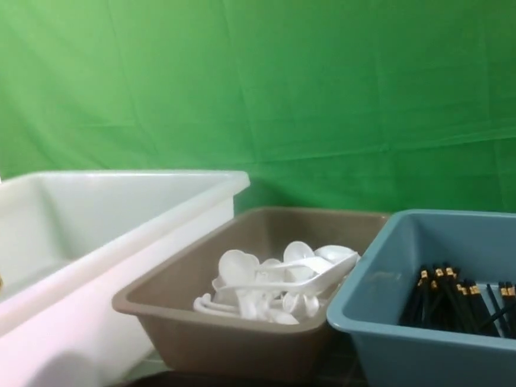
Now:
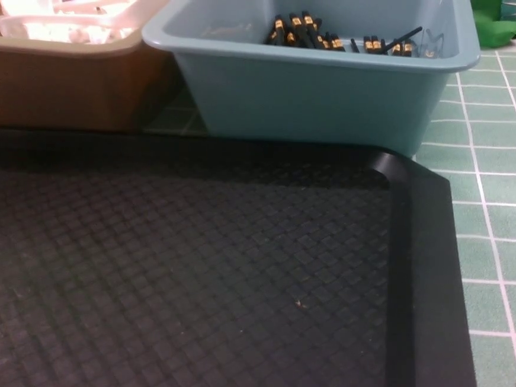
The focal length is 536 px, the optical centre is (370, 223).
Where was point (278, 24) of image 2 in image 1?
[424, 274]
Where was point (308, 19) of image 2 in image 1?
[449, 270]
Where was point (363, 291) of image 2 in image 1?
out of view
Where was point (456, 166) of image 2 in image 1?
out of view
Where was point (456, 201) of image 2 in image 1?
out of view
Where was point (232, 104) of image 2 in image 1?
[391, 368]
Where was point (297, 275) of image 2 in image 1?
out of view
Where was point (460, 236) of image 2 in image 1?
out of view
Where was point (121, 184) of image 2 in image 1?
out of view
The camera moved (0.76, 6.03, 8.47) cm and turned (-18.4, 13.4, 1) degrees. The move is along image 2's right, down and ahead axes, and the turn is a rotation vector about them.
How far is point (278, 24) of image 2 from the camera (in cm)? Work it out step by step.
Same point in image 1: (424, 274)
Lens distortion: small
Without the rotation = (424, 274) rotated by (18.4, -13.4, -1) degrees = (296, 99)
Parallax in y = 99 - 24 = 75 px
Pixels from centre = 99 - 223 = -124 px
Depth = (focal length * move down - pixels from centre * move ahead) / parallax = (536 * 6.03 - (-124) * 8.47) / 75 = (3232.08 - (-1050.28)) / 75 = 4282.36 / 75 = 57.1 cm
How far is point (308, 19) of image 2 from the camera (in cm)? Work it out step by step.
Same point in image 1: (449, 270)
Lens distortion: small
Without the rotation = (449, 270) rotated by (18.4, -13.4, -1) degrees = (322, 95)
Parallax in y = 95 - 19 = 76 px
Pixels from centre = 95 - 223 = -128 px
Depth = (focal length * move down - pixels from centre * move ahead) / parallax = (536 * 6.03 - (-128) * 8.47) / 76 = (3232.08 - (-1084.16)) / 76 = 4316.24 / 76 = 56.8 cm
